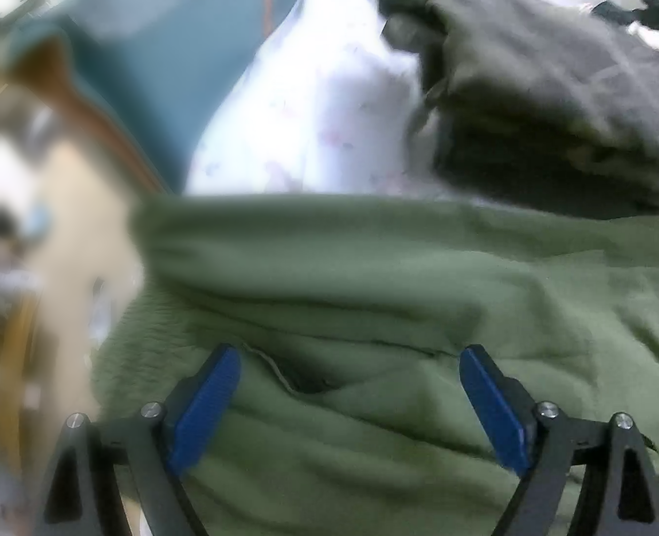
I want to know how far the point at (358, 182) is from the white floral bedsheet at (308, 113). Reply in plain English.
~3.4 inches

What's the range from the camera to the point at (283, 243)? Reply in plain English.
I'd say 5.2 inches.

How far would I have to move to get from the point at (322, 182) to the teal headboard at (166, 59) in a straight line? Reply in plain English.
The distance is about 6.2 inches.

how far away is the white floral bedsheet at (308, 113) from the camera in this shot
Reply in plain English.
Looks like 9.4 inches.

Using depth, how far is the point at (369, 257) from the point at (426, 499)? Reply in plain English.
Looks like 4.1 inches.

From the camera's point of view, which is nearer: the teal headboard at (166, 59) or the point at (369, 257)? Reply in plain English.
The point at (369, 257) is nearer.

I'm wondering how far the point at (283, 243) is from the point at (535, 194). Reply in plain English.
Around 7.3 inches, point to point.

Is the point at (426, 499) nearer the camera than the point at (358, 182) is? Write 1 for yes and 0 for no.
1

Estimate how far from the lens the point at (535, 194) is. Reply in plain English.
Maybe 7.2 inches.

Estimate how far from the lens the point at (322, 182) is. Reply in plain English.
8.4 inches from the camera.

